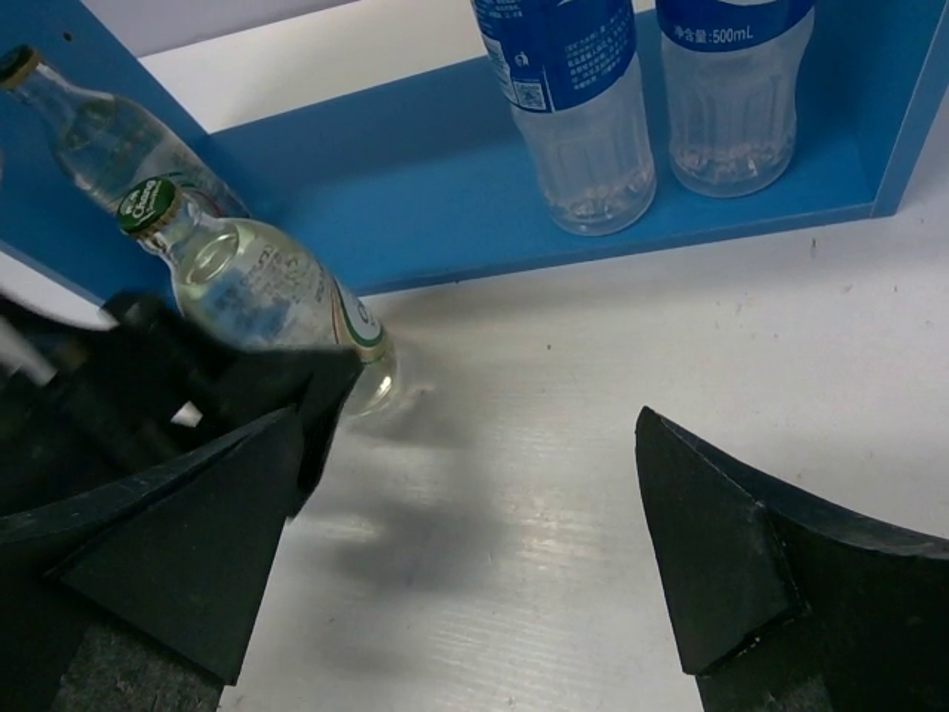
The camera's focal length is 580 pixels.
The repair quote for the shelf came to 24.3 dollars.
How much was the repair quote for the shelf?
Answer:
The repair quote for the shelf was 24.3 dollars.
How much distance separates the camera from the shelved squat bottle seen at (89, 126)?
Answer:
Approx. 33.5 centimetres
The shelved squat bottle seen at (89, 126), left of the hand or right of it?
Answer:
Left
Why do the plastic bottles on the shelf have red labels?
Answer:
Their labels are actually blue, not red.
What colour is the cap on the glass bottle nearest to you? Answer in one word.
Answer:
Green
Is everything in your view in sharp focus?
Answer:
No, the dark object at the left is blurry, while the bottles are fairly clear.
